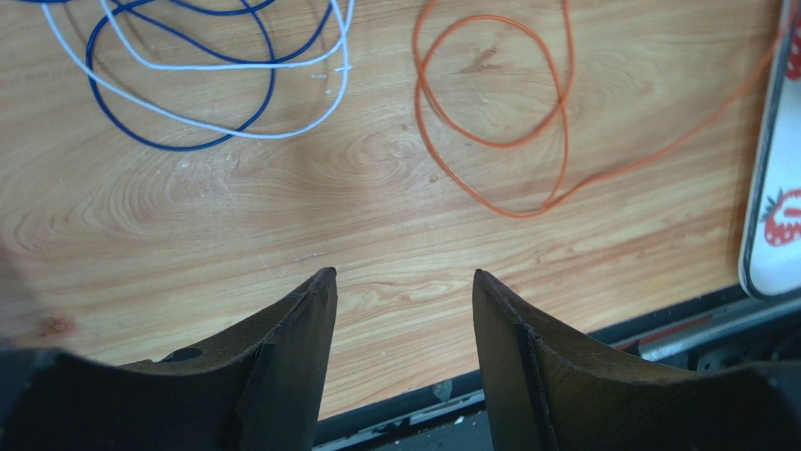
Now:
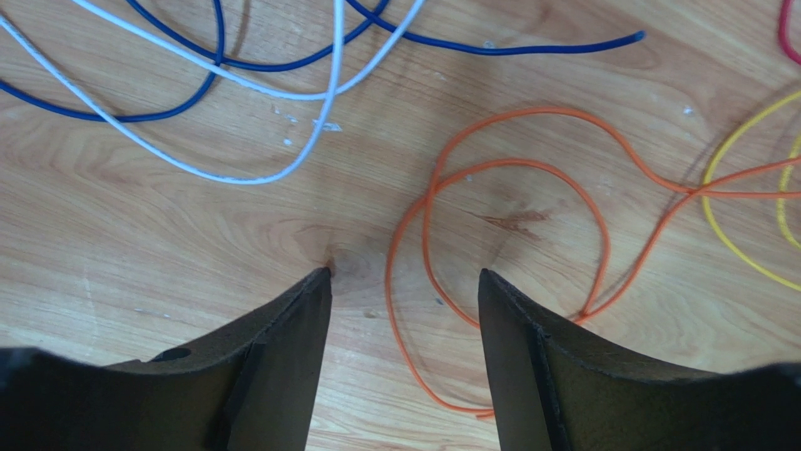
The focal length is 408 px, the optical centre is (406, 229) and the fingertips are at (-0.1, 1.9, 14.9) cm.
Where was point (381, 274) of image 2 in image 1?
[424, 146]
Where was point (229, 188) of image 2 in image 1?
[310, 140]
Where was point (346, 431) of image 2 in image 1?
[468, 282]
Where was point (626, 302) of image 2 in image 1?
[581, 76]
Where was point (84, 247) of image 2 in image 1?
[249, 231]
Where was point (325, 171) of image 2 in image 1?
[357, 97]
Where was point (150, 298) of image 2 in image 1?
[300, 246]
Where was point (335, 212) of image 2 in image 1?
[375, 120]
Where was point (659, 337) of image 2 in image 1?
[620, 88]
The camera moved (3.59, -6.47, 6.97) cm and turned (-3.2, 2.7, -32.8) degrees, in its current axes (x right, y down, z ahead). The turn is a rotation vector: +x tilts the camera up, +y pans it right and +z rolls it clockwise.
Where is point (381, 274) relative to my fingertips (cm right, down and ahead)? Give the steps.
In image 1: (424, 146)
Lens distortion: small
With the camera's turn undone = (424, 146) rotated by (3.2, -2.7, 32.8) degrees = (455, 141)
Parallax in y = 141 − 274 = -133 px
Pixels from centre = 141 − 229 = -88 px
Depth = (focal length × move down − pixels from centre × move ahead) ÷ parallax = (408 × (-6.47) − (-88) × 6.97) ÷ (-133) = (-2639.76 − (-613.36)) ÷ (-133) = -2026.4 ÷ (-133) = 15.2 cm
Right of the camera = (x − centre x) × depth ÷ focal length = (381 − 406) × 15.2 ÷ 408 = -0.9 cm
Down from the camera = (y − centre y) × depth ÷ focal length = (274 − 229) × 15.2 ÷ 408 = 1.7 cm
Offset = (right, down, depth) − fingertips = (-0.9, 1.7, 15.2) − (-0.1, 1.9, 14.9) = (-0.8, -0.2, 0.3) cm
Between the fingers? yes
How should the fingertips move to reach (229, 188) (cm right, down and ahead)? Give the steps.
In image 1: (310, 140)
Lens distortion: small
With the camera's turn undone = (310, 140) rotated by (3.2, -2.7, 32.8) degrees = (361, 72)
Parallax in x = 361 − 229 = 132 px
Pixels from centre = 361 − 406 = -45 px
Depth = (focal length × move right − pixels from centre × move ahead) ÷ parallax = (408 × 3.59 − (-45) × 6.97) ÷ 132 = (1464.72 − (-313.65)) ÷ 132 = 1778.37 ÷ 132 = 13.5 cm
Right of the camera = (x − centre x) × depth ÷ focal length = (229 − 406) × 13.5 ÷ 408 = -5.9 cm
Down from the camera = (y − centre y) × depth ÷ focal length = (188 − 229) × 13.5 ÷ 408 = -1.4 cm
Offset = (right, down, depth) − fingertips = (-5.9, -1.4, 13.5) − (-0.1, 1.9, 14.9) = (-5.8, -3.3, -1.4) cm
Between the fingers? no
